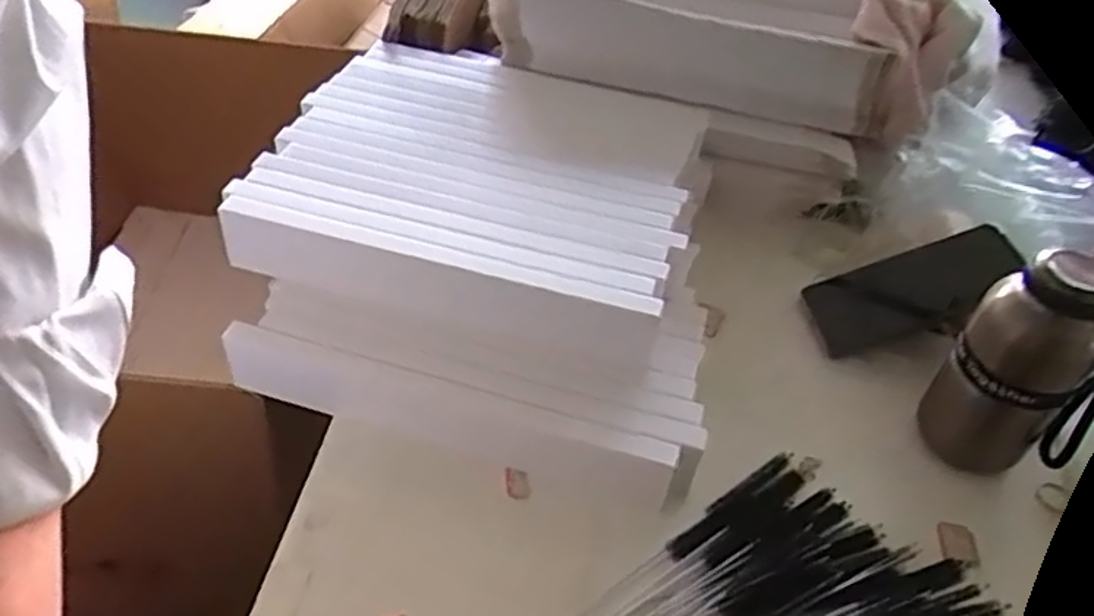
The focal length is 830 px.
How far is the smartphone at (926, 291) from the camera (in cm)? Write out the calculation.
Opposite edges: (819, 333), (1025, 259)
Actual span across the line of sight ≈ 17.1 cm
Apparent span = √((1025 − 819)² + (333 − 259)²) = 219 px
Depth = focal length × actual span / apparent span = 830 × 17.1 / 219 = 64.8 cm
